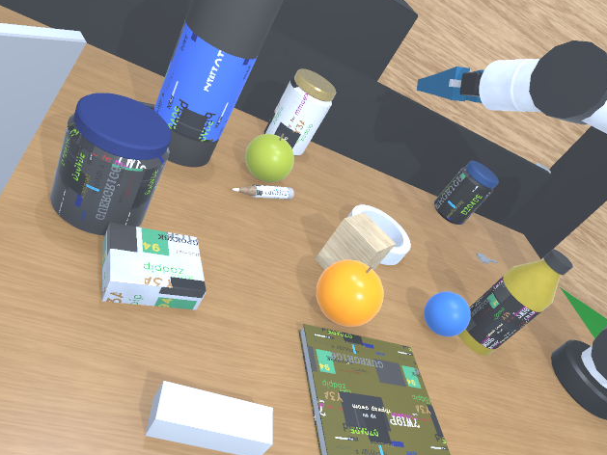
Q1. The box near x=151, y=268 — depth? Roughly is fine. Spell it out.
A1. forty-two centimetres

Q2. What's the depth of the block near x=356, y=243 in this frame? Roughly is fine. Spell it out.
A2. fifty-five centimetres

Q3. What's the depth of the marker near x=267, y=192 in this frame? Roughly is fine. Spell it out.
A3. sixty-three centimetres

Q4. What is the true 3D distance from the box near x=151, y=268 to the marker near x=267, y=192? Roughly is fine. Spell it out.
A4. twenty-five centimetres

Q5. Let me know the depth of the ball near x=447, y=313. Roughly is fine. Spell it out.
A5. fifty-seven centimetres

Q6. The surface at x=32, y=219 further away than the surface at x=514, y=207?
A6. nope

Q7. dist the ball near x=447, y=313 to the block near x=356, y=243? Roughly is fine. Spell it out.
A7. fourteen centimetres

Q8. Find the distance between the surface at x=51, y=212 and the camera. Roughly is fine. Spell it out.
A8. forty-five centimetres

